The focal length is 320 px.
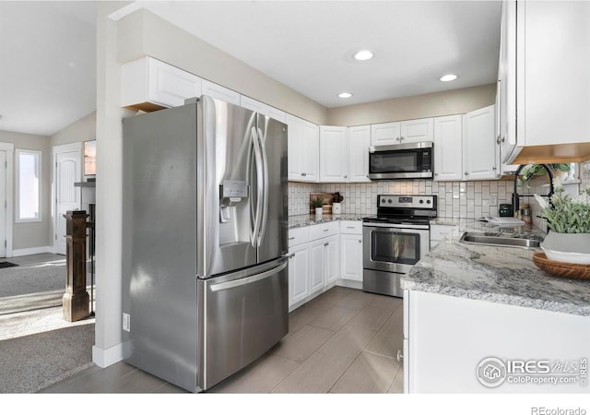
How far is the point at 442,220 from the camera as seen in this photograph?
3.65 m

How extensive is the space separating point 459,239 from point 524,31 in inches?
48.6

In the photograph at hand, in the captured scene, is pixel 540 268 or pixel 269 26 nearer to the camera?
pixel 540 268

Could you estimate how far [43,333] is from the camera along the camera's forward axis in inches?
104

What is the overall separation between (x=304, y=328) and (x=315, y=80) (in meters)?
2.56

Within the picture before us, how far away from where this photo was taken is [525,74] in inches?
46.3

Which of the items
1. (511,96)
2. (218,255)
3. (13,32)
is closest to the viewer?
(511,96)

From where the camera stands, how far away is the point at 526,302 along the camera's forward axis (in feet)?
2.99

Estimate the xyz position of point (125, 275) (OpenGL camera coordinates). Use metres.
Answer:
(-1.17, -0.47, -2.20)

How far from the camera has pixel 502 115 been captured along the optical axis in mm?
1584

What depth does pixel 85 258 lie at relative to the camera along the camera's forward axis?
9.64 ft

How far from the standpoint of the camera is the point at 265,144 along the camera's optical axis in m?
2.27

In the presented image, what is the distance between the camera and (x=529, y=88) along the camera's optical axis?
1.17 m

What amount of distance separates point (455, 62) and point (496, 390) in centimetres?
292

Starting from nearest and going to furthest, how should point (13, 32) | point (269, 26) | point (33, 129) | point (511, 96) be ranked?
1. point (511, 96)
2. point (269, 26)
3. point (13, 32)
4. point (33, 129)

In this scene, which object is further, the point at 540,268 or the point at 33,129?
the point at 33,129

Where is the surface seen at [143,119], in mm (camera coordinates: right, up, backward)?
(-1002, 582, -2105)

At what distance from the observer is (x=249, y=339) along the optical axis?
2104 mm

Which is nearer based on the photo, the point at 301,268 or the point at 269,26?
the point at 269,26

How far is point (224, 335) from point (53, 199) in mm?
6121

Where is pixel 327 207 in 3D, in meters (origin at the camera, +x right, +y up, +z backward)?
(0.48, 0.01, -4.63)

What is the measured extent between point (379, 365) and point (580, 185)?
5.37 ft

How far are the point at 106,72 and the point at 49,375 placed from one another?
201 centimetres
